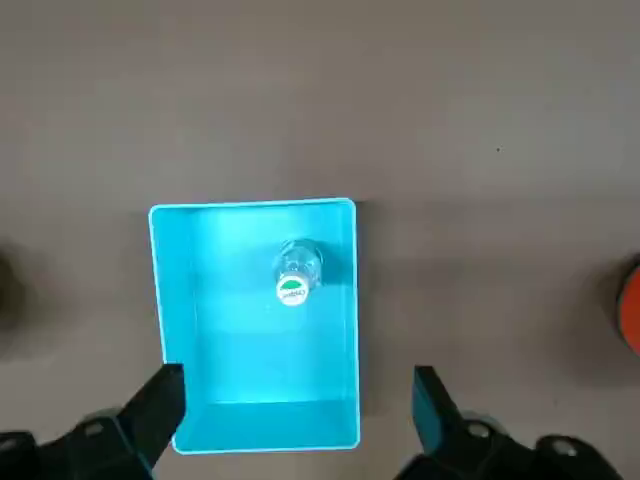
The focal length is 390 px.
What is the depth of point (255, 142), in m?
0.531
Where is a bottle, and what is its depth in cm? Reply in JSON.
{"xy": [298, 264], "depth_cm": 44.8}
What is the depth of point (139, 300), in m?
0.565
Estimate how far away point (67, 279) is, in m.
0.560
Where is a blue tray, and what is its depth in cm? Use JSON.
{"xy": [272, 367], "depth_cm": 58.3}
